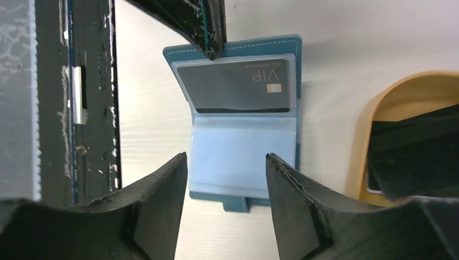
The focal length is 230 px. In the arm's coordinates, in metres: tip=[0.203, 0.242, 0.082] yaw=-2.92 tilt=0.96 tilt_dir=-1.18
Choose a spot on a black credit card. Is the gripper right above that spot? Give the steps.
Black credit card: pixel (243, 86)
Going straight down, the gripper lands at: (242, 153)
Offset right in the image ≈ 0.006 m
Offset up in the image ≈ 0.053 m
Image right, in the arm's axes = (cos(yaw), sin(yaw)) = (cos(-2.92), sin(-2.92)) = (-0.976, -0.220)
Image up, in the arm's axes = (-sin(yaw), cos(yaw)) = (0.220, -0.976)
Move = offset right * image right + offset up * image up = 0.006 * (-0.976, -0.220) + 0.053 * (0.220, -0.976) = (0.006, -0.053) m
Goal = tip + move = (0.203, 0.242) + (0.006, -0.053) = (0.209, 0.189) m
Length of the move = sqrt(0.006^2 + (-0.053)^2) = 0.053 m
Lined up (within 0.02 m)? 0.053 >= 0.02, so no
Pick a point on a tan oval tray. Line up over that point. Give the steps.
Tan oval tray: pixel (424, 92)
Going straight down, the gripper lands at: (242, 153)
Offset right in the image ≈ 0.138 m
Offset up in the image ≈ 0.046 m
Image right, in the arm's axes = (cos(yaw), sin(yaw)) = (cos(-2.92), sin(-2.92)) = (-0.976, -0.220)
Image up, in the arm's axes = (-sin(yaw), cos(yaw)) = (0.220, -0.976)
Move = offset right * image right + offset up * image up = 0.138 * (-0.976, -0.220) + 0.046 * (0.220, -0.976) = (-0.125, -0.075) m
Goal = tip + move = (0.203, 0.242) + (-0.125, -0.075) = (0.078, 0.167) m
Length of the move = sqrt((-0.125)^2 + (-0.075)^2) = 0.146 m
Already lined up (within 0.02 m)? 0.146 >= 0.02, so no
